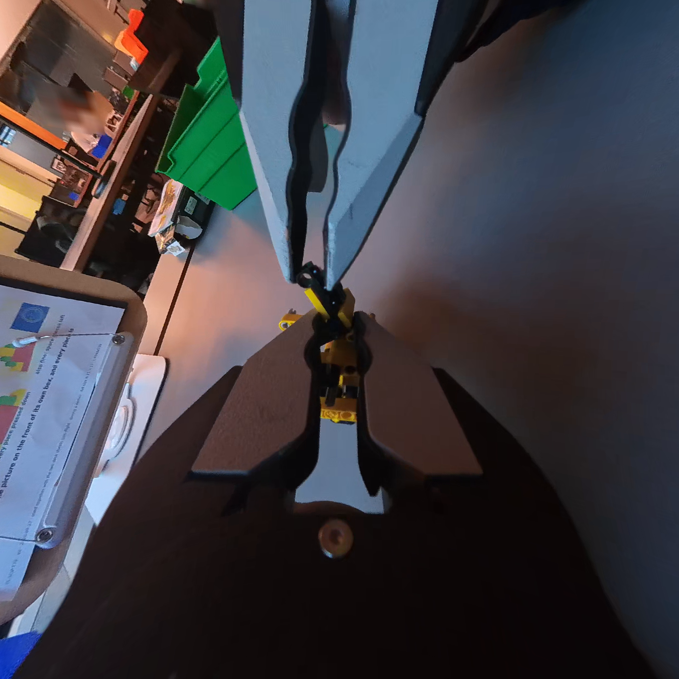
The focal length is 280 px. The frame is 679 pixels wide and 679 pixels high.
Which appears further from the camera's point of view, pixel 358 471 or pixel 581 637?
pixel 358 471

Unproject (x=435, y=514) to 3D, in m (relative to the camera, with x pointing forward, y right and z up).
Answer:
(0.061, 0.021, -0.037)

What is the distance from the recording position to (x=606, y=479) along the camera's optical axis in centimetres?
11.1

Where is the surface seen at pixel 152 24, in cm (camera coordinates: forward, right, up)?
(293.2, -192.7, 324.5)

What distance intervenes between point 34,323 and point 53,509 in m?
0.194

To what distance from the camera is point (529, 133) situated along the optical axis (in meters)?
0.178

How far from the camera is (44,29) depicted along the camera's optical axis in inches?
179.18

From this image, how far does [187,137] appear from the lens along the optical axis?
1.089ft

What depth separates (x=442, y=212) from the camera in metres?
0.199

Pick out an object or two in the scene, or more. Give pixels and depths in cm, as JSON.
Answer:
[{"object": "green bin", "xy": [205, 147], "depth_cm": 34.5}, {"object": "grey table", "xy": [533, 257], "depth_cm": 15.4}]

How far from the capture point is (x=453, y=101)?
8.94 inches

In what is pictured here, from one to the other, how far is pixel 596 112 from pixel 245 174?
0.365 metres

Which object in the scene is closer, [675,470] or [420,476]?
[420,476]

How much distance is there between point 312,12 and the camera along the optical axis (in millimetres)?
91

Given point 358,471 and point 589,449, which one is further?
point 358,471

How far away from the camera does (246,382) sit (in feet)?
0.291

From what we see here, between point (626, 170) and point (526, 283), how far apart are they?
0.068m

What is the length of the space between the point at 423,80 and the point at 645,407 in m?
0.143
